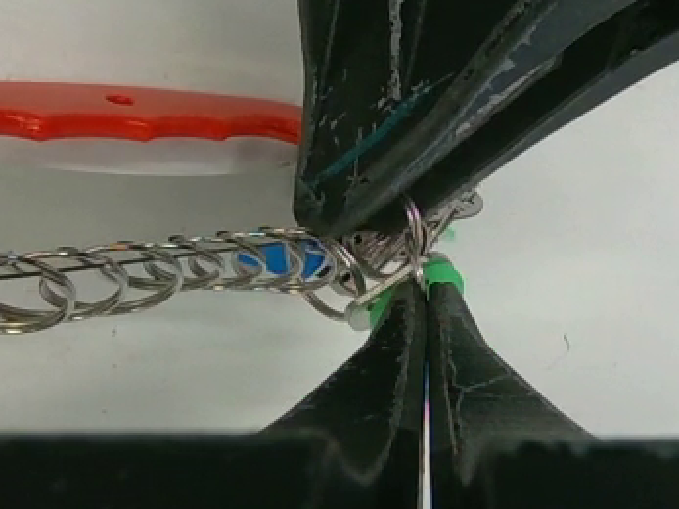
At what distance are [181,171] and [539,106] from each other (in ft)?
0.419

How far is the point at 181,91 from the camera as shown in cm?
22.2

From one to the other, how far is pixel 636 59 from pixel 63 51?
14.9cm

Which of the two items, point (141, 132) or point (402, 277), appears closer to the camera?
point (402, 277)

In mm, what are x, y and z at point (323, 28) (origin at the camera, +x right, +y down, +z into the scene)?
(-3, -42, 141)

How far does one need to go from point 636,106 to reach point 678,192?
0.190ft

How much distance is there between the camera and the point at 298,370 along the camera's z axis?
0.261 m

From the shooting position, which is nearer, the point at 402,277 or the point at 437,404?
the point at 437,404

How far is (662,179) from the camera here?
1.166 ft

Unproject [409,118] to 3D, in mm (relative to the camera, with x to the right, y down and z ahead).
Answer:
(12, -23, 128)

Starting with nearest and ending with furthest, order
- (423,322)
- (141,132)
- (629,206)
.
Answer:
(423,322) < (141,132) < (629,206)

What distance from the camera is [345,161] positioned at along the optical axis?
5.59 inches

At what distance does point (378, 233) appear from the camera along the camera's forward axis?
0.500 ft

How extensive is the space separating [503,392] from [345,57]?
7.5 cm

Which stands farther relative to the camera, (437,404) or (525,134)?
(525,134)

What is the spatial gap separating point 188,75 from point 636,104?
212 mm

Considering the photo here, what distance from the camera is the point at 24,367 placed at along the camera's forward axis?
0.215 meters

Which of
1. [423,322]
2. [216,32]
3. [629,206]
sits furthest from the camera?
[629,206]

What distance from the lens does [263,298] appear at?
0.249 meters

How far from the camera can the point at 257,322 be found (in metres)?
0.249

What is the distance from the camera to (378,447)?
7.2 centimetres

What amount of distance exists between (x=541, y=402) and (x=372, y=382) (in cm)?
2.0

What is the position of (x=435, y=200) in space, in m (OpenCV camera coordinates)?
(0.018, -0.010, 0.144)
